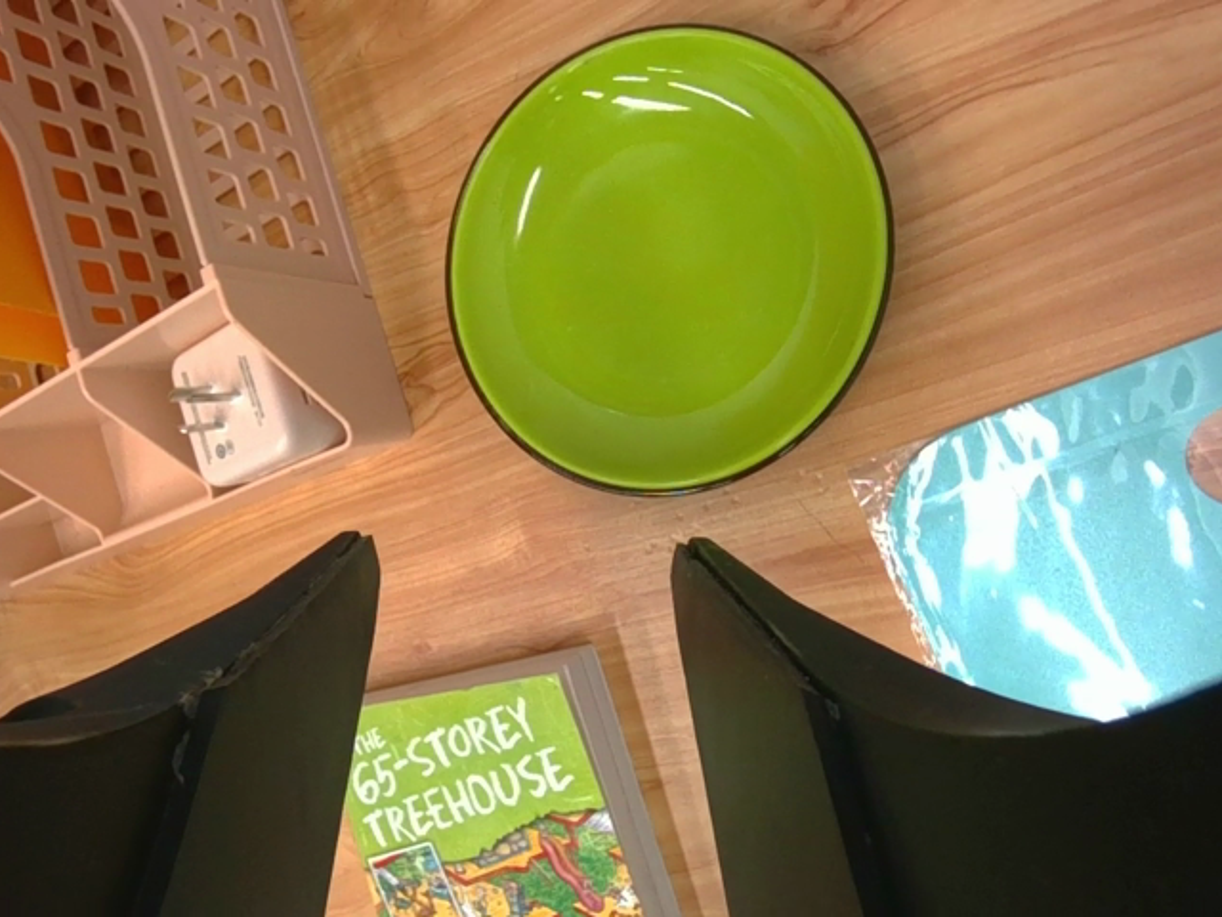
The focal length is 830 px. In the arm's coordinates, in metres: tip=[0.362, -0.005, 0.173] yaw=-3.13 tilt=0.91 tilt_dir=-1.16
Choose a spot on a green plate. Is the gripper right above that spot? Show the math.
Green plate: at (671, 247)
Spot straight below the gripper: (711, 479)
Error right in the image ≈ -0.018 m
Error up in the image ≈ 0.079 m
Image right, in the arm's axes = (cos(yaw), sin(yaw)) = (cos(-3.13), sin(-3.13)) = (-1.000, -0.012)
Image up, in the arm's axes = (-sin(yaw), cos(yaw)) = (0.012, -1.000)
Move = error right × image right + error up × image up = -0.018 × (-1.000, -0.012) + 0.079 × (0.012, -1.000) = (0.019, -0.079) m
Goal = tip + move = (0.362, -0.005) + (0.019, -0.079) = (0.381, -0.084) m
Distance to move = √(0.019² + (-0.079)²) = 0.081 m
Lined up (within 0.02 m)? 0.081 ≥ 0.02, so no
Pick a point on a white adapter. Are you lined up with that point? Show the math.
White adapter: at (258, 425)
Spot straight below the gripper: (711, 479)
Error right in the image ≈ -0.163 m
Error up in the image ≈ 0.018 m
Image right, in the arm's axes = (cos(yaw), sin(yaw)) = (cos(-3.13), sin(-3.13)) = (-1.000, -0.012)
Image up, in the arm's axes = (-sin(yaw), cos(yaw)) = (0.012, -1.000)
Move = error right × image right + error up × image up = -0.163 × (-1.000, -0.012) + 0.018 × (0.012, -1.000) = (0.163, -0.016) m
Goal = tip + move = (0.362, -0.005) + (0.163, -0.016) = (0.525, -0.021) m
Distance to move = √(0.163² + (-0.016)²) = 0.164 m
Lined up (within 0.02 m)? 0.164 ≥ 0.02, so no
